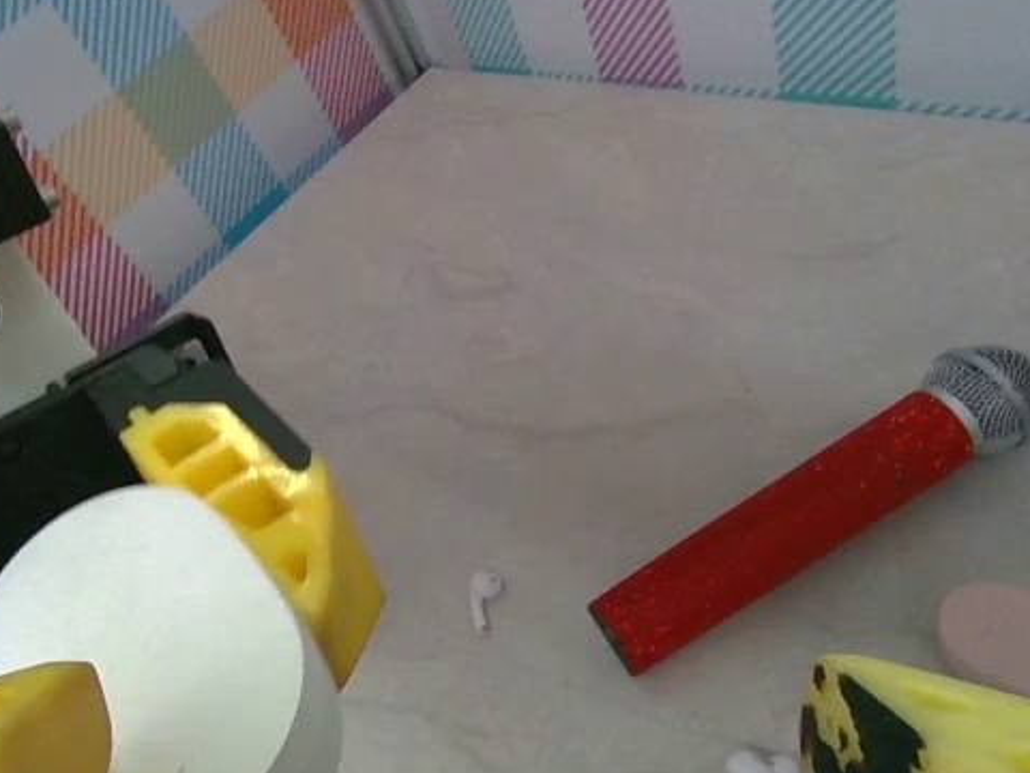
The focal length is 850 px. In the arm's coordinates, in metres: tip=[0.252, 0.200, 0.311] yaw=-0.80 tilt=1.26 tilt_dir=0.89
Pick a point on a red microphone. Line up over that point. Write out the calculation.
Red microphone: pixel (814, 524)
Spot straight below the gripper: below the picture
Offset right in the picture: about 0.077 m
Offset up in the picture: about 0.179 m
Picture right, in the arm's axes = (cos(yaw), sin(yaw)) = (cos(-0.80), sin(-0.80)) = (0.697, -0.717)
Picture up, in the arm's axes = (-sin(yaw), cos(yaw)) = (0.717, 0.697)
Move = offset right * picture right + offset up * picture up = 0.077 * (0.697, -0.717) + 0.179 * (0.717, 0.697) = (0.182, 0.070) m
Target = tip + move = (0.252, 0.200) + (0.182, 0.070) = (0.434, 0.270) m
Distance to move = sqrt(0.182^2 + 0.070^2) = 0.195 m
Lined up already (within 0.02 m)? 0.195 >= 0.02, so no
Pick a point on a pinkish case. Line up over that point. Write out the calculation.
Pinkish case: pixel (1028, 643)
Spot straight below the gripper: below the picture
Offset right in the picture: about 0.137 m
Offset up in the picture: about 0.115 m
Picture right, in the arm's axes = (cos(yaw), sin(yaw)) = (cos(-0.80), sin(-0.80)) = (0.697, -0.717)
Picture up, in the arm's axes = (-sin(yaw), cos(yaw)) = (0.717, 0.697)
Move = offset right * picture right + offset up * picture up = 0.137 * (0.697, -0.717) + 0.115 * (0.717, 0.697) = (0.178, -0.018) m
Target = tip + move = (0.252, 0.200) + (0.178, -0.018) = (0.430, 0.182) m
Distance to move = sqrt(0.178^2 + (-0.018)^2) = 0.179 m
Lined up already (within 0.02 m)? 0.179 >= 0.02, so no
